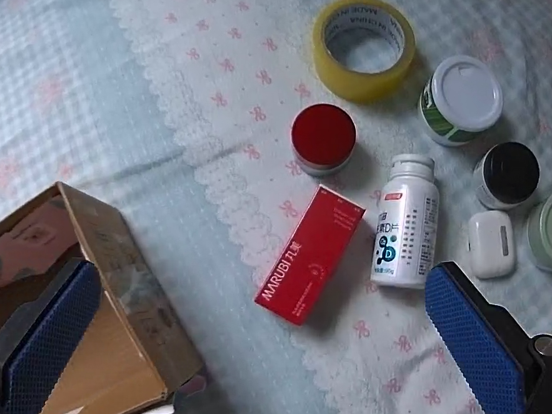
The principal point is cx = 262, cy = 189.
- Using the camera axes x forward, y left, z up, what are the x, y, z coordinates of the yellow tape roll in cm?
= (36.5, -10.1, 10.7)
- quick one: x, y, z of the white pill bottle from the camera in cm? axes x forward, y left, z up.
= (26.8, -10.6, -5.7)
